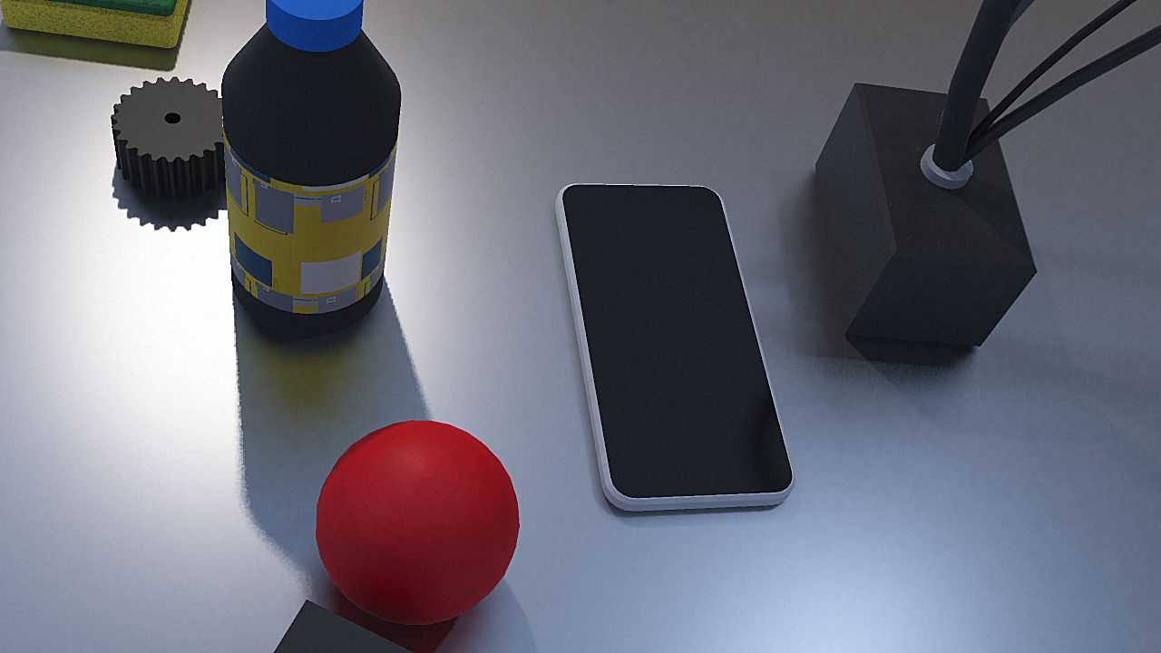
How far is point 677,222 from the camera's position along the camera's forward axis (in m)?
0.560

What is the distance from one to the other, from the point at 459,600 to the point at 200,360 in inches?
5.91

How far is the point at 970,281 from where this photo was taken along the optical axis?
52.1 centimetres

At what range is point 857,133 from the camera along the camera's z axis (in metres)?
0.554

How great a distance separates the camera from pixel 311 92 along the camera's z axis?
41.1cm

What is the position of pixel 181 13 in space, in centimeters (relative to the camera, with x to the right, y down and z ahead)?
(-17.9, -14.0, 58.0)

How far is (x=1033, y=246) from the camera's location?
1.980 ft

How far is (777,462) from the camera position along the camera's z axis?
497 millimetres

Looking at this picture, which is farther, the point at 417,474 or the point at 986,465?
the point at 986,465

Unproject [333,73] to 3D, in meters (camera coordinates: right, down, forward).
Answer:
(-0.078, -0.080, 0.410)

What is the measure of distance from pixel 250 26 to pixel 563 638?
0.319m

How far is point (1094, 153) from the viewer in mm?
650

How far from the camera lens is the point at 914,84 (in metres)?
0.655

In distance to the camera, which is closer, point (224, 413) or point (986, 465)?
point (224, 413)

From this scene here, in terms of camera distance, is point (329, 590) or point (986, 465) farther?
point (986, 465)

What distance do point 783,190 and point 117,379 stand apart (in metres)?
0.300

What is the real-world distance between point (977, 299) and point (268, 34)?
0.983 feet
